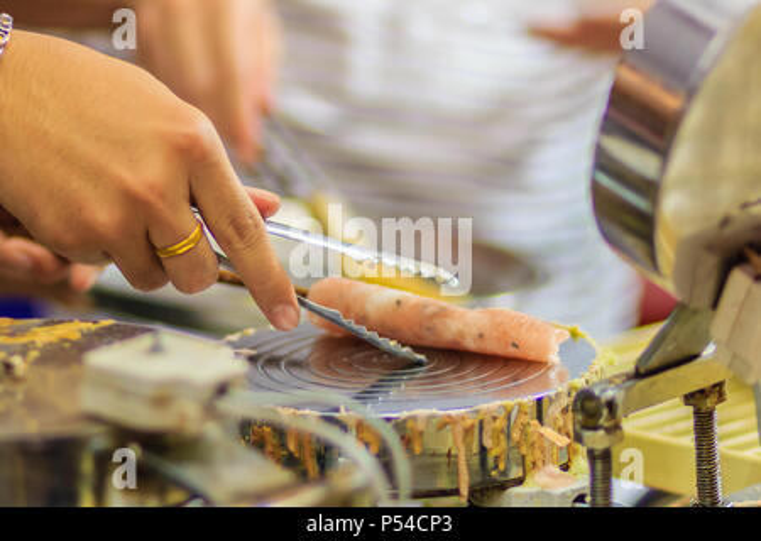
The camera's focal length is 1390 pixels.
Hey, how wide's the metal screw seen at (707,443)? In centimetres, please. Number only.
1.0

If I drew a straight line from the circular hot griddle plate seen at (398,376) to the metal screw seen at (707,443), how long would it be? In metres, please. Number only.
0.156

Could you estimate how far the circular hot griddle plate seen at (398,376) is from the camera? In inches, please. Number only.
27.5

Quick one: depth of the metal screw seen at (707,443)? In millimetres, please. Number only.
635

